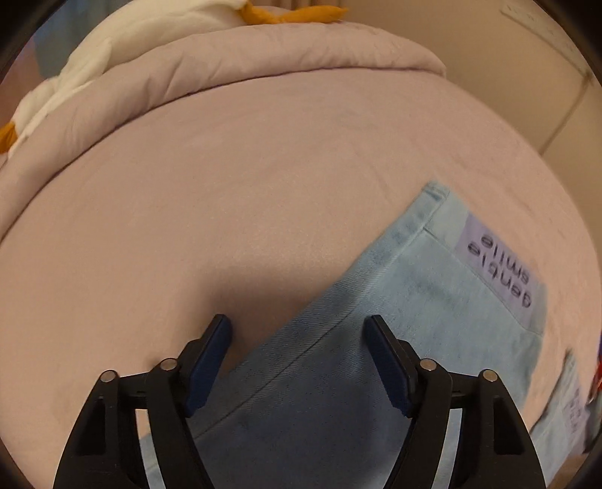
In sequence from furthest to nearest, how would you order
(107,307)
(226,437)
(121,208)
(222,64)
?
1. (222,64)
2. (121,208)
3. (107,307)
4. (226,437)

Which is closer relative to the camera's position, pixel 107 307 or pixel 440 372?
pixel 440 372

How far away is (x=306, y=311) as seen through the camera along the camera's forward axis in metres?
0.139

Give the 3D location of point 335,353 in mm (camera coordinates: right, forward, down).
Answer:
(21, 127, 56)

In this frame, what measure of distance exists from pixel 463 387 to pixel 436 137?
308mm

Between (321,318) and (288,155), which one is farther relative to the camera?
(288,155)

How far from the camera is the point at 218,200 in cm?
17.9

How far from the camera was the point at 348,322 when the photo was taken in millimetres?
136

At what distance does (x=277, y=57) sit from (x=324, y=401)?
16.01 inches

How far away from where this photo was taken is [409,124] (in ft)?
0.833

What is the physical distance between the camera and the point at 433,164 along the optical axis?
0.704 feet

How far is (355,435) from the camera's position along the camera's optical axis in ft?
0.339

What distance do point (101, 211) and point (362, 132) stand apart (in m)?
0.300

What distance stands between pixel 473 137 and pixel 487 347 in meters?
0.334

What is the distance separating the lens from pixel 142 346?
0.405 ft

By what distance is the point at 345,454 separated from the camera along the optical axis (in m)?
0.097

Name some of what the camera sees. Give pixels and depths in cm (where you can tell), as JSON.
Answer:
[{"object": "rolled pink duvet", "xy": [225, 63], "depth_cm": 22.8}, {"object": "lilac label", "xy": [500, 274]}]

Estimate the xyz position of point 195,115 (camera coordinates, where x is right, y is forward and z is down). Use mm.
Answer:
(-137, 245, -188)
